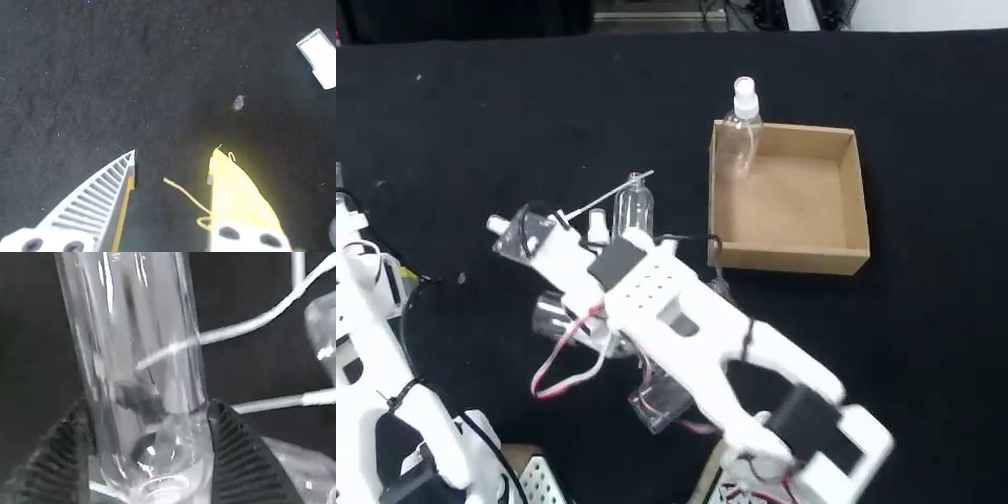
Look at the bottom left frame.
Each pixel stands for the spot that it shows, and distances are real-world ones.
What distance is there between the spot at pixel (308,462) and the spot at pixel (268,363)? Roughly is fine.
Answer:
Close to 6 centimeters.
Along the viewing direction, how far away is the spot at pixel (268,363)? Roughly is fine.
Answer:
Roughly 17 centimeters.
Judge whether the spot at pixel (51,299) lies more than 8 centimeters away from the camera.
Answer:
yes
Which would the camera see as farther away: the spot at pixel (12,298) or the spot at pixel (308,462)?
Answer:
the spot at pixel (308,462)
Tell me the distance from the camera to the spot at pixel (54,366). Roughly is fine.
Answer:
Somewhere near 17 centimeters.
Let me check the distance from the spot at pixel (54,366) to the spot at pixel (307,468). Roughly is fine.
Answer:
Estimated: 14 centimeters.
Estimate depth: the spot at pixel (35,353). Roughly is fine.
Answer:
17 centimeters or so.
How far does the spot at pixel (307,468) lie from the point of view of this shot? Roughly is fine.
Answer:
Maybe 19 centimeters.
